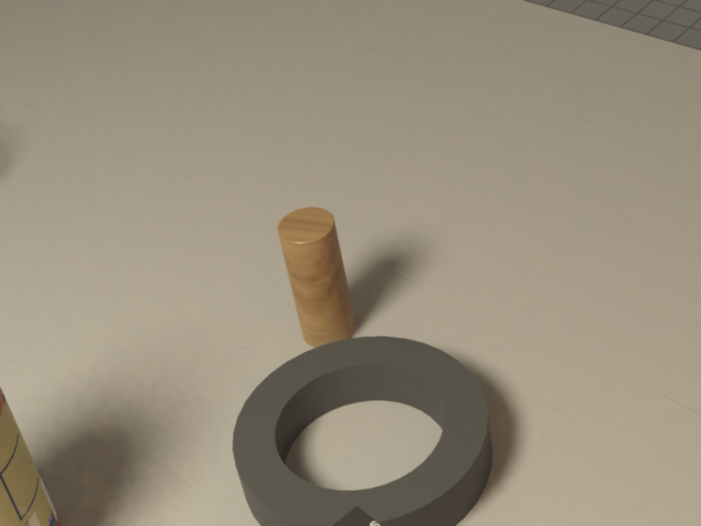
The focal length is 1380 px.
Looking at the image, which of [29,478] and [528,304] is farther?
[528,304]

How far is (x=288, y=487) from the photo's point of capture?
23.18 inches

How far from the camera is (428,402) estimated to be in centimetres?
63.4

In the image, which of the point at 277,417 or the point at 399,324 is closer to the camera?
the point at 277,417

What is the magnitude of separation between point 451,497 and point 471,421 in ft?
0.127

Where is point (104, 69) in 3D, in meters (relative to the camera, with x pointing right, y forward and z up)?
(-0.168, 0.938, 0.131)

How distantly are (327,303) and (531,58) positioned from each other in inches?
10.89

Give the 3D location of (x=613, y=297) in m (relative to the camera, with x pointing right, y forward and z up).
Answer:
(0.131, 0.684, -0.017)

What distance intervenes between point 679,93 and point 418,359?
0.912 ft

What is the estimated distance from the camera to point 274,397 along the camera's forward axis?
0.633 meters

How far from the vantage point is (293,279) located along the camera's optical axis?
2.178 ft

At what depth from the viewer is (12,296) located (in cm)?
76.0

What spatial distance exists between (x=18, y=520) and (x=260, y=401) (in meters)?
0.125

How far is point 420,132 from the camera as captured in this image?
2.695 ft

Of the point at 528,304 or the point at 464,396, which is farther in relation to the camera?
the point at 528,304

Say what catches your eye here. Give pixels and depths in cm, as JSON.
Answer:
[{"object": "cylinder", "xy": [317, 275], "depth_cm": 65.7}]

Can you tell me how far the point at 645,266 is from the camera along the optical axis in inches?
27.50

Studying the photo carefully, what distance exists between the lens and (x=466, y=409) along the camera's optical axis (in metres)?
0.608
